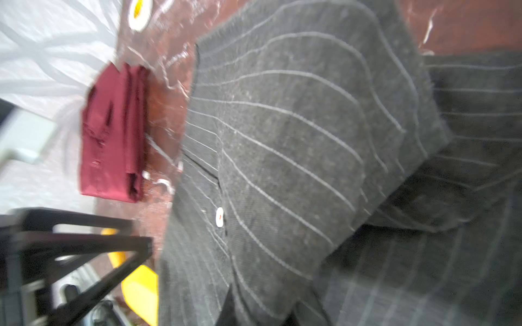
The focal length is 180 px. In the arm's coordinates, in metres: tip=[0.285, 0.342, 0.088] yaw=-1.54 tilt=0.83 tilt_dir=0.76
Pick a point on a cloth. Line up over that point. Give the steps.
Cloth: pixel (113, 114)
Going straight down, the gripper lands at: (305, 236)
Offset right in the image ≈ -0.347 m
Offset up in the image ≈ 0.168 m
Image right, in the arm's axes = (cos(yaw), sin(yaw)) = (cos(-1.54), sin(-1.54)) = (0.031, -1.000)
Image up, in the arm's axes = (-sin(yaw), cos(yaw)) = (1.000, 0.031)
Move = offset right × image right + offset up × image up = -0.347 × (0.031, -1.000) + 0.168 × (1.000, 0.031) = (0.157, 0.352) m
Target = tip + move = (0.285, 0.342) + (0.157, 0.352) = (0.442, 0.694) m
Length of the move = √(0.157² + 0.352²) = 0.385 m
Lined up before the move (within 0.02 m)? 0.385 ≥ 0.02, so no
